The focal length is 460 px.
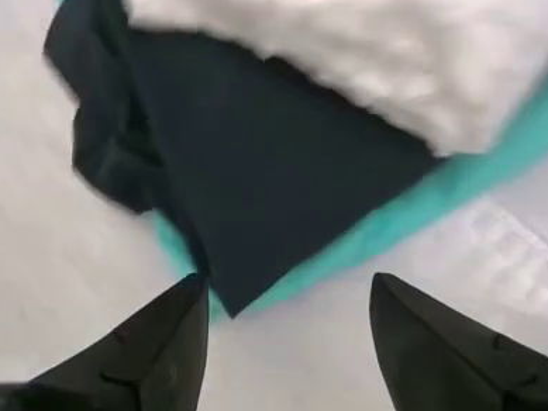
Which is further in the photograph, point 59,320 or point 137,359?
point 59,320

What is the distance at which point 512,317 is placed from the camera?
223 mm

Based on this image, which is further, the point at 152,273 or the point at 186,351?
the point at 152,273

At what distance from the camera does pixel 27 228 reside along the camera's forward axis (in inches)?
10.46

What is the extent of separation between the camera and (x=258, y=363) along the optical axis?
0.238m

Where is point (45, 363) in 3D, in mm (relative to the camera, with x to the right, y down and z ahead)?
(-136, 94, 258)

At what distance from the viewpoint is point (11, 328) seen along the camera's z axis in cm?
26.3

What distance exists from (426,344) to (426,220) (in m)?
0.157

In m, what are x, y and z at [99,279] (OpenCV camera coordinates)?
(-0.101, 0.043, 0.255)

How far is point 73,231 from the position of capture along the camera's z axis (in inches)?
10.27

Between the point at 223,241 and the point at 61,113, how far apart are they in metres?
0.143

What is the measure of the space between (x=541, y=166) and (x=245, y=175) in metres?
0.140

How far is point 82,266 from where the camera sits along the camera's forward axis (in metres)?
0.258

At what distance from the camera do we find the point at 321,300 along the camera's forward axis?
0.773ft

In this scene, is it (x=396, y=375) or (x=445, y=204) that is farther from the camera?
(x=445, y=204)

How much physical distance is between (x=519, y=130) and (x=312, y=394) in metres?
0.163

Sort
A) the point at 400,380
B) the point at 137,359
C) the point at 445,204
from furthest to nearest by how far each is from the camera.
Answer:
the point at 445,204, the point at 400,380, the point at 137,359

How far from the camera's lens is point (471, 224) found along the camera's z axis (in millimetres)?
227

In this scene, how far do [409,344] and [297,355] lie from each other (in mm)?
161

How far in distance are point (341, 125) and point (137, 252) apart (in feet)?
0.436

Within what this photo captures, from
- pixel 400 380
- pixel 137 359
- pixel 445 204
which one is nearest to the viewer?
pixel 137 359

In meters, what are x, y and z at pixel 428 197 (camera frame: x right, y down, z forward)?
(0.074, -0.004, 0.223)

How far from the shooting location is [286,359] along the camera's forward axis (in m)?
0.236
